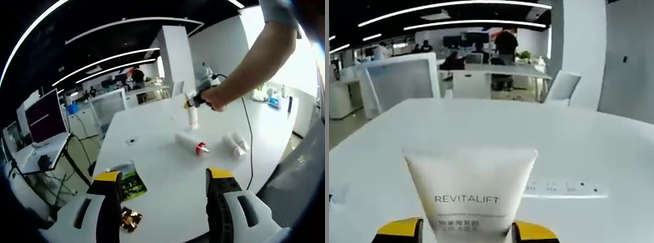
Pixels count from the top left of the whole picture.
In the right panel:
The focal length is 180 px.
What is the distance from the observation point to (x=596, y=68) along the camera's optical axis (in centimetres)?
218.6

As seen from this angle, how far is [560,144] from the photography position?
0.474 metres

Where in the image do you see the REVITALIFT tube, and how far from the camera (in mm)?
(470, 210), 78 mm

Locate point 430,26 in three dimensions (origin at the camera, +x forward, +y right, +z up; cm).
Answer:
(497.3, -185.8, 324.1)

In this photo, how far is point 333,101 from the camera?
7.647 ft

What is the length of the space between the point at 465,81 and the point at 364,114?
215.2 cm

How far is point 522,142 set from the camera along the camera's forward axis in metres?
0.475

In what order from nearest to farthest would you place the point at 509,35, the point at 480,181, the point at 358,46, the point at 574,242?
the point at 480,181 → the point at 574,242 → the point at 509,35 → the point at 358,46

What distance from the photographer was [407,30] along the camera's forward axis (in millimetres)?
4810

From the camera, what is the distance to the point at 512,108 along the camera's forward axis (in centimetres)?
74.8

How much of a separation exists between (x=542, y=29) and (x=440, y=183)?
20.569 feet

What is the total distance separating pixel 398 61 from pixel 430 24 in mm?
5271

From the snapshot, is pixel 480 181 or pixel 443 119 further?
pixel 443 119

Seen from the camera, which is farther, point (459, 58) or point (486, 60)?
point (486, 60)

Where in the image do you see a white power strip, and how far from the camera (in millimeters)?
(567, 187), 313 millimeters

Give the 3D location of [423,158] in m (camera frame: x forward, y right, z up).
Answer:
(0.070, -0.029, -0.016)

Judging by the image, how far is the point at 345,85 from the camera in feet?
8.118

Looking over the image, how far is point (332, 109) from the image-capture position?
2378mm

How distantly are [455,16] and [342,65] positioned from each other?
3.978 m
